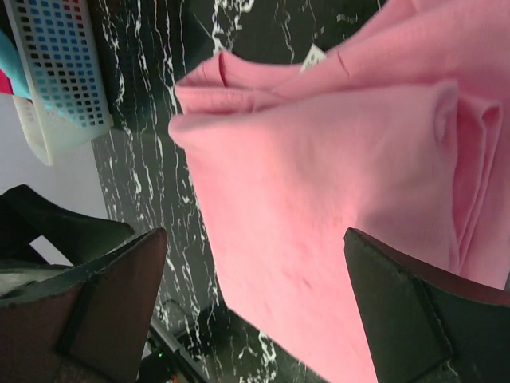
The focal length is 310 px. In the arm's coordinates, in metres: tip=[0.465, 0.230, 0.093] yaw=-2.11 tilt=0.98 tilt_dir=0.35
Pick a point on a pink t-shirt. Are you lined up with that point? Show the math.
Pink t-shirt: at (383, 141)
Where the gripper would land if lowered vertically: (311, 213)
Gap right in the image ≈ 0.039 m
Gap up in the image ≈ 0.046 m
Image right, in the arm's axes = (cos(yaw), sin(yaw)) = (cos(-2.11), sin(-2.11)) = (-0.513, -0.858)
Image up, in the arm's axes = (-sin(yaw), cos(yaw)) = (0.858, -0.513)
Move = gap right × image right + gap up × image up = 0.039 × (-0.513, -0.858) + 0.046 × (0.858, -0.513) = (0.019, -0.057) m
Goal = tip + move = (0.465, 0.230) + (0.019, -0.057) = (0.484, 0.173) m
Distance to move = √(0.019² + (-0.057)²) = 0.060 m
Lined up (within 0.02 m)? 0.060 ≥ 0.02, so no
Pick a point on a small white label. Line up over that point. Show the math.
Small white label: at (315, 55)
Where the gripper would land if lowered vertically: (311, 213)
Gap right in the image ≈ -0.024 m
Gap up in the image ≈ 0.086 m
Image right, in the arm's axes = (cos(yaw), sin(yaw)) = (cos(-2.11), sin(-2.11)) = (-0.513, -0.858)
Image up, in the arm's axes = (-sin(yaw), cos(yaw)) = (0.858, -0.513)
Move = gap right × image right + gap up × image up = -0.024 × (-0.513, -0.858) + 0.086 × (0.858, -0.513) = (0.086, -0.024) m
Goal = tip + move = (0.465, 0.230) + (0.086, -0.024) = (0.551, 0.206) m
Distance to move = √(0.086² + (-0.024)²) = 0.089 m
Lined up already (within 0.02 m)? 0.089 ≥ 0.02, so no
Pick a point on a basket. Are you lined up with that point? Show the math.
Basket: at (66, 115)
Where the gripper would land if lowered vertically: (311, 213)
Gap right in the image ≈ -0.420 m
Gap up in the image ≈ 0.038 m
Image right, in the arm's axes = (cos(yaw), sin(yaw)) = (cos(-2.11), sin(-2.11)) = (-0.513, -0.858)
Image up, in the arm's axes = (-sin(yaw), cos(yaw)) = (0.858, -0.513)
Move = gap right × image right + gap up × image up = -0.420 × (-0.513, -0.858) + 0.038 × (0.858, -0.513) = (0.248, 0.341) m
Goal = tip + move = (0.465, 0.230) + (0.248, 0.341) = (0.713, 0.571) m
Distance to move = √(0.248² + 0.341²) = 0.422 m
Lined up (within 0.02 m)? 0.422 ≥ 0.02, so no
